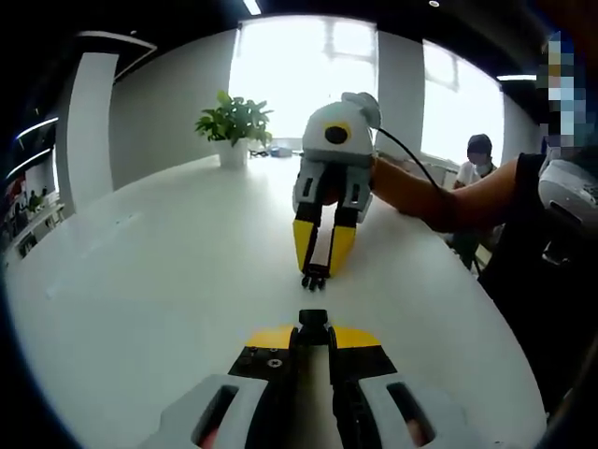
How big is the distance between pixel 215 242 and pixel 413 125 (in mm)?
2537

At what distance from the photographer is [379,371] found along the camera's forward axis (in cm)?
6.1

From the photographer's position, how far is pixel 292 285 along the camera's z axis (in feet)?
0.570

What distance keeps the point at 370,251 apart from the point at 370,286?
0.065 m

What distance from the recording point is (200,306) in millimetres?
141

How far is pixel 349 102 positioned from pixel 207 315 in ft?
0.796

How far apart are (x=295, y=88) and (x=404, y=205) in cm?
224.3

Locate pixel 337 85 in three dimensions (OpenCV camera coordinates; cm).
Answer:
(34.2, -173.8, 178.6)

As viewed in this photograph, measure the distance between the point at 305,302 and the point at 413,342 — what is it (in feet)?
0.306

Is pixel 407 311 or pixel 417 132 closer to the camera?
pixel 407 311

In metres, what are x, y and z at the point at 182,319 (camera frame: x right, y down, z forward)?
(-0.100, 0.066, 0.126)

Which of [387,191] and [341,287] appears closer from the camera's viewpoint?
[341,287]

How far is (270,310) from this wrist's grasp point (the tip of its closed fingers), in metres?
0.036

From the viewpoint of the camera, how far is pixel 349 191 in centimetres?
20.2

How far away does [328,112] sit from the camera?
17.1cm

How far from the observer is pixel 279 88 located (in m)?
1.818

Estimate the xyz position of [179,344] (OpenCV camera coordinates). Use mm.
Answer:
(-92, 78, 105)

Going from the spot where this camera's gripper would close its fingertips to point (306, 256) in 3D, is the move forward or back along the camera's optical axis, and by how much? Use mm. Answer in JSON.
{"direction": "forward", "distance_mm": 62}

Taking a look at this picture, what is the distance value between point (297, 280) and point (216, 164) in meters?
0.977

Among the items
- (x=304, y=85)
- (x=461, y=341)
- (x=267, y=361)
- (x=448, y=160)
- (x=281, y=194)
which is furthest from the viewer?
(x=448, y=160)

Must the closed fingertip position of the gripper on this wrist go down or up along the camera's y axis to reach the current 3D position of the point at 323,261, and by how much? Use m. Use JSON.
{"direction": "up", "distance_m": 0.024}

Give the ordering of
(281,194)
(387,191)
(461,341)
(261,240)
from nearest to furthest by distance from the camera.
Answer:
(461,341) < (261,240) < (387,191) < (281,194)

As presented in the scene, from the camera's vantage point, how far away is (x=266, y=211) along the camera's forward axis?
1.068 feet

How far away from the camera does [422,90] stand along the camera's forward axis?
5.373 feet

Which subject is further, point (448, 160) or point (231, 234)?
point (448, 160)

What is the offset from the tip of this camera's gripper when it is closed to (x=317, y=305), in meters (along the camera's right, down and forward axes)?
(0.010, 0.005, 0.030)

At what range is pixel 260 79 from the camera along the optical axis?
174.7cm
